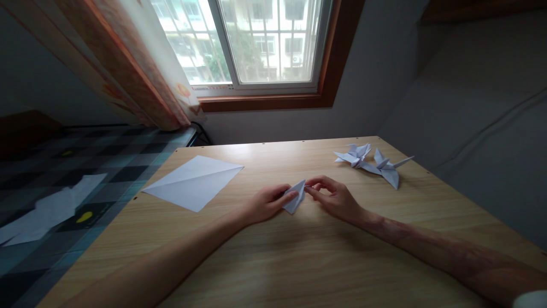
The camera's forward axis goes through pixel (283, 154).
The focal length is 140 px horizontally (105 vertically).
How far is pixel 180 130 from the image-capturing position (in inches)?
34.33

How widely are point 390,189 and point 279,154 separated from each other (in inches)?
14.64

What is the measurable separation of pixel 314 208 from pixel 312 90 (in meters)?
1.06

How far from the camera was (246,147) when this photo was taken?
0.57 metres

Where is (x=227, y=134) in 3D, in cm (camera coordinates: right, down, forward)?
(-47.1, -22.6, 115.1)

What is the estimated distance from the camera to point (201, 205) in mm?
360

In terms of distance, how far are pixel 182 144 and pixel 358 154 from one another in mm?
910

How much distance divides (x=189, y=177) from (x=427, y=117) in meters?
1.78

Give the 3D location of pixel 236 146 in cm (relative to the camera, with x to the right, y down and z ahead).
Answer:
(-19.6, -4.4, 57.7)

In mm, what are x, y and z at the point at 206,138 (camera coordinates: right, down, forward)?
(-607, -172, 1079)

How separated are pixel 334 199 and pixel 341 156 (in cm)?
24.6

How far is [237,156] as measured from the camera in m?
0.52

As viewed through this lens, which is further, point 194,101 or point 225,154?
point 194,101

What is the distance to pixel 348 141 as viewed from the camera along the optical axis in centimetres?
60.8

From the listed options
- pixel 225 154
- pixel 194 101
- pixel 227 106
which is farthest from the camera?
pixel 227 106

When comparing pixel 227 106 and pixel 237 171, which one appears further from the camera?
pixel 227 106

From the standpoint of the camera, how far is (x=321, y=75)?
35.48 inches

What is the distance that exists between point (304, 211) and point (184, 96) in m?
1.04

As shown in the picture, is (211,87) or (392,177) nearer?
(392,177)

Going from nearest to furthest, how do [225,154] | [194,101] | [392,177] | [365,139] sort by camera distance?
[392,177]
[225,154]
[365,139]
[194,101]

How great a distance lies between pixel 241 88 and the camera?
35.98 inches

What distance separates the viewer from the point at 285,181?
1.372ft

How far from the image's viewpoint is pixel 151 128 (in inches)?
33.33
